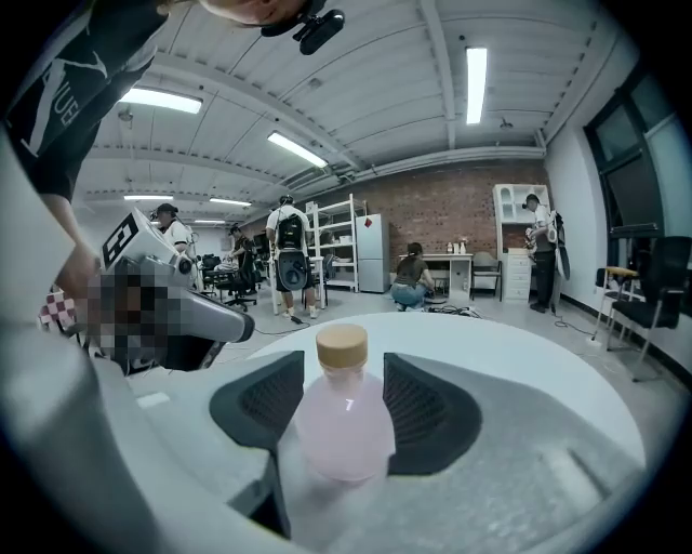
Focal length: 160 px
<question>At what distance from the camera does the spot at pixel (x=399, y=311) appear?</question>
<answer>2.149 m</answer>
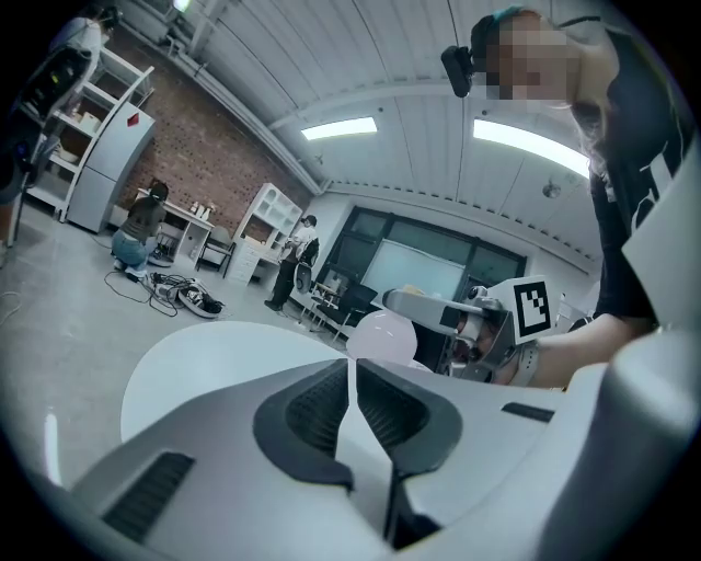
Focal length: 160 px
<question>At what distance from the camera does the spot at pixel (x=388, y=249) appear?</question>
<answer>3.150 m</answer>
